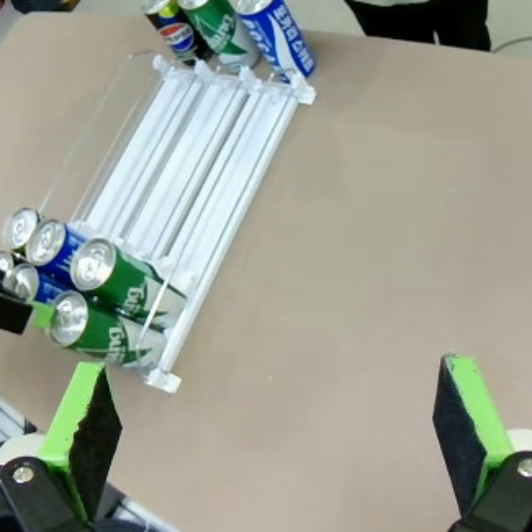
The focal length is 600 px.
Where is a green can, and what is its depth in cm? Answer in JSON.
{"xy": [108, 275], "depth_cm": 51.2}
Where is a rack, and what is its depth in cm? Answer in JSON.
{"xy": [192, 136], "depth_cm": 73.6}
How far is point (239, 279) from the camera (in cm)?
62.5
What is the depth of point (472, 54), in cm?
64.5
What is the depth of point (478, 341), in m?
0.51
